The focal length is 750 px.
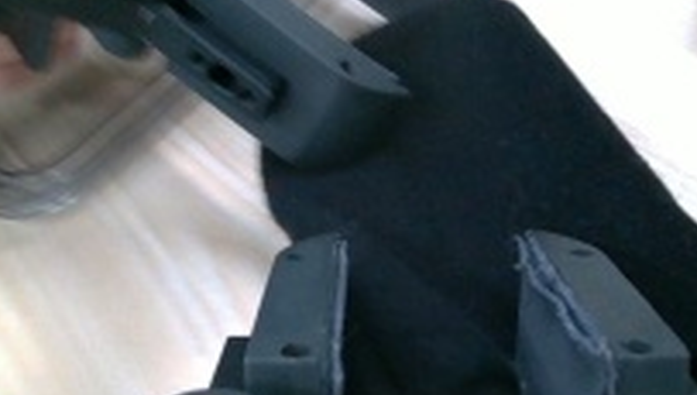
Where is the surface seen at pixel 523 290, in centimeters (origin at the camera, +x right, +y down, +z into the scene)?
(2.3, 1.2, 9.6)

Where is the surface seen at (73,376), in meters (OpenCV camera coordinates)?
(-0.065, 0.042, 0.174)

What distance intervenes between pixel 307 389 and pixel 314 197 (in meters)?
0.061

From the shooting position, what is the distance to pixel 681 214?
0.102 m

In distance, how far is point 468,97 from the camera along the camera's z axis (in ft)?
0.429

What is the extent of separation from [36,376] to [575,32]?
0.153 m

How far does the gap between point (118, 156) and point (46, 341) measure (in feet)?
0.185

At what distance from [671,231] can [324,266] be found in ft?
0.154

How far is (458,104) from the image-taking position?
12.9 cm

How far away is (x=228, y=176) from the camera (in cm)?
19.3

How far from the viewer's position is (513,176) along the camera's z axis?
0.370 feet

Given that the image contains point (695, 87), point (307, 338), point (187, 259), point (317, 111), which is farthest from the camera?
point (187, 259)

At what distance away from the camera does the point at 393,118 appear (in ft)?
0.426

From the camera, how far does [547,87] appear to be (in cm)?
12.4

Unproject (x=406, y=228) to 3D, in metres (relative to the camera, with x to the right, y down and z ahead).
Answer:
(0.009, 0.005, 0.116)

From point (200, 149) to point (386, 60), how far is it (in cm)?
7.6

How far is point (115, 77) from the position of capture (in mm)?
234

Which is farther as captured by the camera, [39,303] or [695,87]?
[39,303]

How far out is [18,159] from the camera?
22.8cm

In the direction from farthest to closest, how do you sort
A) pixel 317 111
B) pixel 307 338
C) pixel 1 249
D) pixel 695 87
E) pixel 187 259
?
1. pixel 1 249
2. pixel 187 259
3. pixel 695 87
4. pixel 317 111
5. pixel 307 338

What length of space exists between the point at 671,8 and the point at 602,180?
8.3 centimetres

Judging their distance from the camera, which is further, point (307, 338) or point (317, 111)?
point (317, 111)

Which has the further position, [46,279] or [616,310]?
[46,279]
